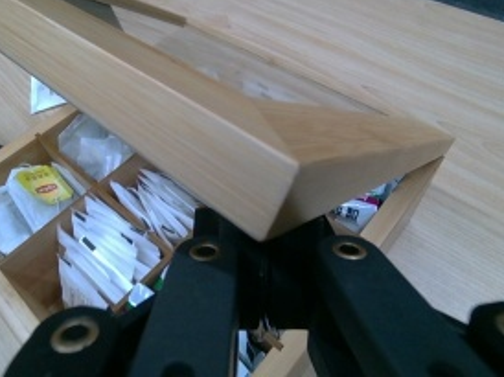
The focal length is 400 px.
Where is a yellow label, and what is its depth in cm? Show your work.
Position in the image: (41, 179)
Opposite edges: (35, 194), (56, 173)
Size in the image = √((56 - 35)² + (194 - 173)²) = 30 px
Real size ≈ 2.1 cm
Depth = focal length × real size / size in the image = 400 × 2.1 / 30 = 28.0 cm
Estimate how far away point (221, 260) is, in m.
0.070
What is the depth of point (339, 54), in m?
0.421
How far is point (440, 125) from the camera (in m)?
0.348
